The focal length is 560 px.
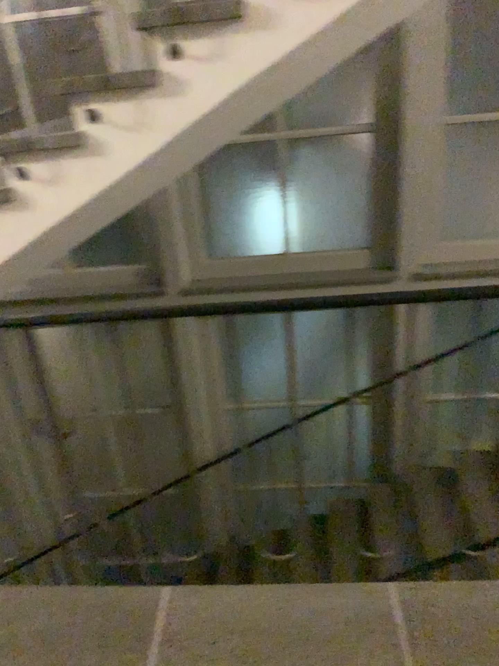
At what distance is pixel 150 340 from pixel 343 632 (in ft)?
10.2

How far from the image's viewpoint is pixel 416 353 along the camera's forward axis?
14.4 ft

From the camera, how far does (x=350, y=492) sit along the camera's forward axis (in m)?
4.68

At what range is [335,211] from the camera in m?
3.93

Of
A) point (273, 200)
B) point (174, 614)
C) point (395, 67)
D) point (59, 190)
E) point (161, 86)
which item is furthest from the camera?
point (273, 200)

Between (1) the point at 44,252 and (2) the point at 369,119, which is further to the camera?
(2) the point at 369,119

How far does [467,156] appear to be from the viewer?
3.64 metres

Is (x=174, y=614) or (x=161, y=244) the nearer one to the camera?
(x=174, y=614)

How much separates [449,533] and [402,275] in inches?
70.5

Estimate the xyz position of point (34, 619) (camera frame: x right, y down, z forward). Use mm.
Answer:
(-637, 870, 1649)

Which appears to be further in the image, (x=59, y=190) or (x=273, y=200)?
(x=273, y=200)

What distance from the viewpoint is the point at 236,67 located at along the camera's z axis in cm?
180

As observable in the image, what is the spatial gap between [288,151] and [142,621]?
3.06 m

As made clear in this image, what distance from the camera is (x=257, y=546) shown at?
4.66 m

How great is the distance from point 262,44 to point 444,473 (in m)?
3.46

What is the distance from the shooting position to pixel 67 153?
1.91 m

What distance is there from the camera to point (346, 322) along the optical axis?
14.3 feet

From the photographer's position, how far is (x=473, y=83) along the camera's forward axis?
11.4 ft

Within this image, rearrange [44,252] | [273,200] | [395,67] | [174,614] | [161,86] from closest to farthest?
[174,614] → [161,86] → [44,252] → [395,67] → [273,200]

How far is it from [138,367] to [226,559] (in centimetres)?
174

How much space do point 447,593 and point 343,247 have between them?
9.03 feet

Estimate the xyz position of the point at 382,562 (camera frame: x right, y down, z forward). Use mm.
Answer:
(917, 1618, 3809)

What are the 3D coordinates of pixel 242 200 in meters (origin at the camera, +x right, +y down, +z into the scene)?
(-0.05, -0.90, 3.97)
